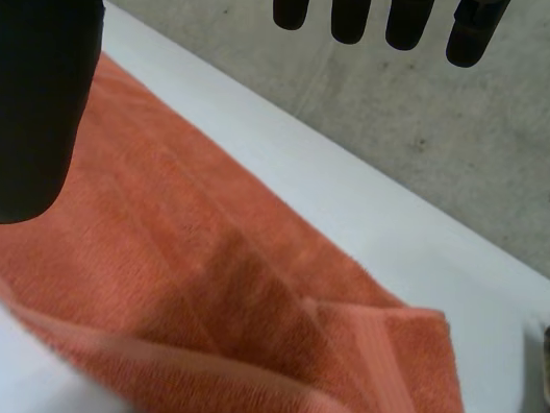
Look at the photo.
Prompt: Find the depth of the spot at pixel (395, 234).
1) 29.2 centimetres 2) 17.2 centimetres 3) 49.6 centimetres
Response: 3

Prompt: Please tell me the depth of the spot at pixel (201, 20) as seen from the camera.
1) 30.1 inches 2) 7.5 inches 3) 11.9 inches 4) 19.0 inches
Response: 1

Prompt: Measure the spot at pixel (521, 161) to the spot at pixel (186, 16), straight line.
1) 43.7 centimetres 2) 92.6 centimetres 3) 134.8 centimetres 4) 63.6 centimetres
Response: 4

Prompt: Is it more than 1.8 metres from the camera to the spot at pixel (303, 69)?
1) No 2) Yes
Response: 1

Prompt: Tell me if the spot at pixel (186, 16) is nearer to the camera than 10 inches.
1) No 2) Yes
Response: 1

